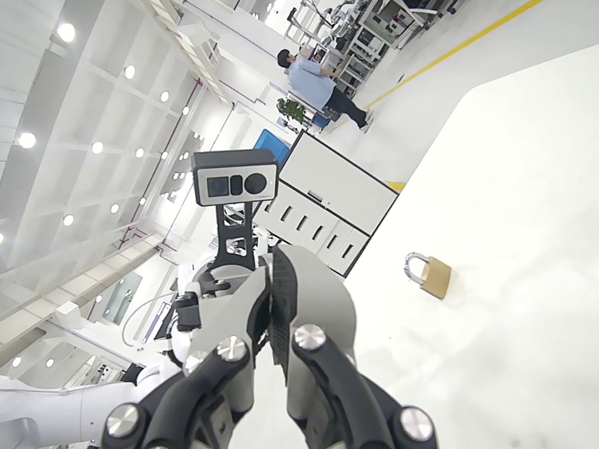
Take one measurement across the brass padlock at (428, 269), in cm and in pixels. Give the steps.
Actual span ≈ 4.1 cm
Edges: (420, 286), (435, 258)
Apparent span = √((435 - 420)² + (286 - 258)²) = 32 px
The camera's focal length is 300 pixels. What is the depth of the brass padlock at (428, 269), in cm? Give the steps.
Depth = focal length · actual span / apparent span = 300 · 4.1 / 32 = 38.4 cm
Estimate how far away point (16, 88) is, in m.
2.978
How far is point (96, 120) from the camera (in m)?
4.318
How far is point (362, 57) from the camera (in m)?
4.902
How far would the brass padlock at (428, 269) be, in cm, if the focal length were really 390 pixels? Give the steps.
Depth = focal length · actual span / apparent span = 390 · 4.1 / 32 = 50.0 cm
